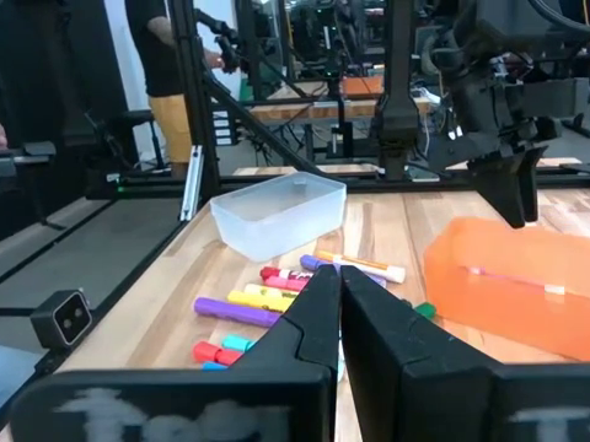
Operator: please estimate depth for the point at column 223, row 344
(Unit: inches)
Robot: ~15.4 inches
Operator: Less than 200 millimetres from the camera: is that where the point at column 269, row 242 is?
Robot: no
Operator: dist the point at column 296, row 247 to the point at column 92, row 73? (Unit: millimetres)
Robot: ~3304 millimetres
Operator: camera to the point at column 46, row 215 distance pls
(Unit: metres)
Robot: ~3.103 metres
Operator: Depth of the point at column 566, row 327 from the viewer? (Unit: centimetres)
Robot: ~34.1 centimetres
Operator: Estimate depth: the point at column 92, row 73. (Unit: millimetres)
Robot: ~3200 millimetres
